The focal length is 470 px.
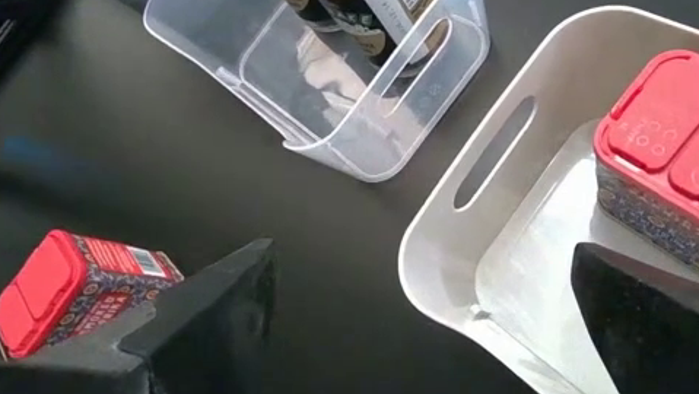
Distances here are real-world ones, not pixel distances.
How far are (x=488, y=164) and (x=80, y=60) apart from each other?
18.24 inches

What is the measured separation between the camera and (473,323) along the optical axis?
19.9cm

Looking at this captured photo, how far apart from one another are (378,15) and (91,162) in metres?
0.328

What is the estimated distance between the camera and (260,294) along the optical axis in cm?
9.7

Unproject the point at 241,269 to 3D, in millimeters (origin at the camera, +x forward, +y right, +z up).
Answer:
(90, -20, -13)

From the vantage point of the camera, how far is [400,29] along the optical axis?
0.813 feet

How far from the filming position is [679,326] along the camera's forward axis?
0.071 m

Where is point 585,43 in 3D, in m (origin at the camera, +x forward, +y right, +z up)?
(0.182, 0.096, 0.062)

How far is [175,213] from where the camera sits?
1.212 feet

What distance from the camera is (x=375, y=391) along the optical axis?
0.834 ft

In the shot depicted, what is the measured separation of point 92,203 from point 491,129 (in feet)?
1.210

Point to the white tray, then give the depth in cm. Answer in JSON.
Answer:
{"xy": [496, 164], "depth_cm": 20.4}

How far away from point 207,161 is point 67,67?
0.260 m

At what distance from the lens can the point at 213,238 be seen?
1.127 feet

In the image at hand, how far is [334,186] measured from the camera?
305mm

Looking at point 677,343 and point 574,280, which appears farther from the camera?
point 574,280

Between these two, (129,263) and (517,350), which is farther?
(129,263)

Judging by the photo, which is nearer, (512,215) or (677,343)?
(677,343)
